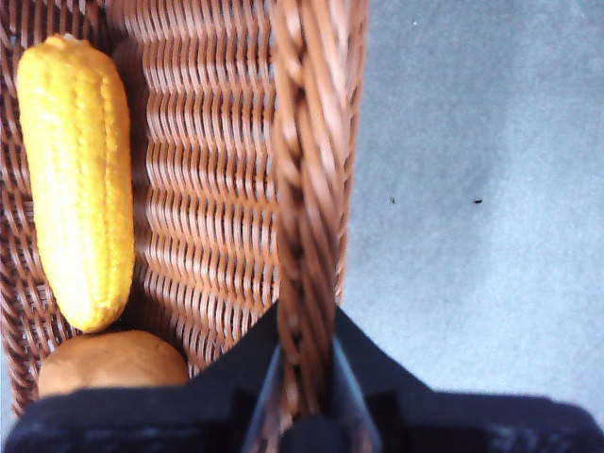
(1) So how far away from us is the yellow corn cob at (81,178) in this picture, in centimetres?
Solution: Approx. 18.6 cm
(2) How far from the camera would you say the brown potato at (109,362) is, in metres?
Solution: Approx. 0.193 m
